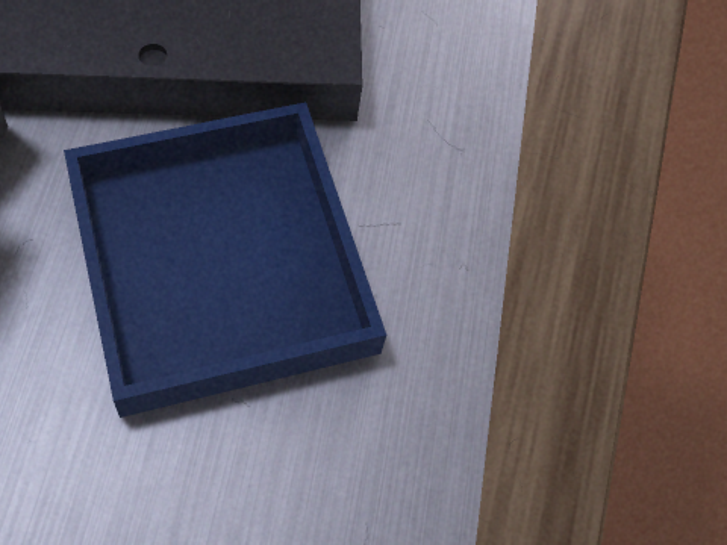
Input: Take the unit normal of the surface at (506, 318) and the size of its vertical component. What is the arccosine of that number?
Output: 2 degrees
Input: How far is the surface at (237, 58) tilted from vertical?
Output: 90 degrees
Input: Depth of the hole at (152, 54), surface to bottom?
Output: 0.4 centimetres
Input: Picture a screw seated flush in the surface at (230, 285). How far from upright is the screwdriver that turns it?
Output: 0 degrees
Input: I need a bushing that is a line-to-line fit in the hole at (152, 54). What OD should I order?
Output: 1.2 centimetres
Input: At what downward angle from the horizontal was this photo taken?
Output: 62 degrees
